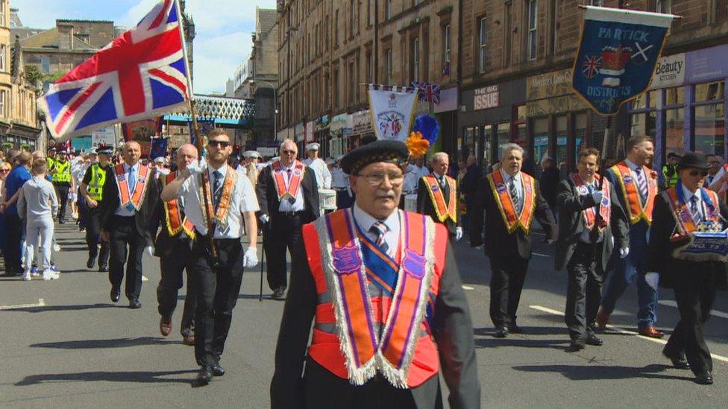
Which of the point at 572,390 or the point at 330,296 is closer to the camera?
the point at 330,296

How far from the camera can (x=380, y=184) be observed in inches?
134

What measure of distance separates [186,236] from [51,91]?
1.58 metres

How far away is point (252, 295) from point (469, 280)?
3121 millimetres

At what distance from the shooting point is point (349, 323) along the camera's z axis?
331 cm

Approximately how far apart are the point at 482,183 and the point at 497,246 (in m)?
0.69

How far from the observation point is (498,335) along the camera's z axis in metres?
8.65

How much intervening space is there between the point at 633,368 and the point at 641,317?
57.5 inches

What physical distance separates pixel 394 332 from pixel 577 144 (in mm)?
23262

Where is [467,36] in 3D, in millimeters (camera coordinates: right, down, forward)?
(3672, -5965, 32875)

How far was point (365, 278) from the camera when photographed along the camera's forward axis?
11.0 ft

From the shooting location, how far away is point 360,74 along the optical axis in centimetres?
4741

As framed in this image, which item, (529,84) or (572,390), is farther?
(529,84)

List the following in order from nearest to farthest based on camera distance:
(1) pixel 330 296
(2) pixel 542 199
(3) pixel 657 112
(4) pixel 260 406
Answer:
(1) pixel 330 296 < (4) pixel 260 406 < (2) pixel 542 199 < (3) pixel 657 112

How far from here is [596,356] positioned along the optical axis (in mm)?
7875

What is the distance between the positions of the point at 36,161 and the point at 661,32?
9572mm

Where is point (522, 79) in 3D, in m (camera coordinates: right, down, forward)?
(4.91, -3.88, 28.67)

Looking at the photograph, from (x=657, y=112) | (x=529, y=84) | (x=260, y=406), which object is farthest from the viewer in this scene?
(x=529, y=84)

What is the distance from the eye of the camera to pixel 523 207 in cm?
884

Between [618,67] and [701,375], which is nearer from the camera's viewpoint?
[701,375]

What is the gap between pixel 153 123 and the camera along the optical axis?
39938 mm

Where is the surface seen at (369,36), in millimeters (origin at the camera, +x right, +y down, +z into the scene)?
(275, -8256, 45500)

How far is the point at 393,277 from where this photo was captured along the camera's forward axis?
132 inches
